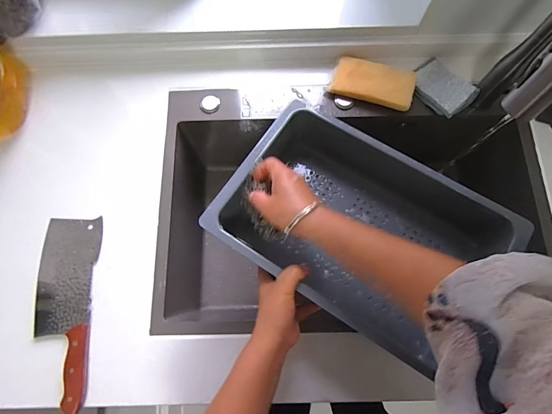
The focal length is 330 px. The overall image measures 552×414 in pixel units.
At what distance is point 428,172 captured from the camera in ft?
1.555

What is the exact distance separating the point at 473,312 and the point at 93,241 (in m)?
0.560

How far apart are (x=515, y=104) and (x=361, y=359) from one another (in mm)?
480

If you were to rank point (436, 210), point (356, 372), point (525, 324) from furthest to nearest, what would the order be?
1. point (356, 372)
2. point (436, 210)
3. point (525, 324)

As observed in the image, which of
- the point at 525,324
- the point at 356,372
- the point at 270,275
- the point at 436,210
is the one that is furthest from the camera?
the point at 356,372

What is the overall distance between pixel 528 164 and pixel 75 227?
814mm

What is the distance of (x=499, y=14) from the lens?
59.7 centimetres

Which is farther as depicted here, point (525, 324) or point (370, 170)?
point (370, 170)

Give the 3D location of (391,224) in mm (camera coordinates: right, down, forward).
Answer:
(185, 27, 532)

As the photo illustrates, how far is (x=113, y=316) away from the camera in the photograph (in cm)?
54.1

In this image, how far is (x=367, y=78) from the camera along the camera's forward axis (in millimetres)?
617

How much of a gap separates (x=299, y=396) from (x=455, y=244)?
0.335 m

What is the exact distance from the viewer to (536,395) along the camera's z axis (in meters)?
0.233

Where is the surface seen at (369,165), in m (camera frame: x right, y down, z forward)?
(0.155, -0.069, 0.557)

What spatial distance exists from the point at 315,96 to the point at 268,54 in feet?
0.617

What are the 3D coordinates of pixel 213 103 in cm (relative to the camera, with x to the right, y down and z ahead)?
(-11.8, -19.5, 63.3)

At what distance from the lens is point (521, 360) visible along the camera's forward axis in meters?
0.251

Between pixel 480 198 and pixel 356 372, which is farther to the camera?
pixel 356 372

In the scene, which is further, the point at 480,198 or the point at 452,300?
the point at 480,198

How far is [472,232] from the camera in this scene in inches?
20.08

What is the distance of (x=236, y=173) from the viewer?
474 millimetres

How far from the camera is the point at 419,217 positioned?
21.48 inches

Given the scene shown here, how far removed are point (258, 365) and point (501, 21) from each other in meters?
0.704
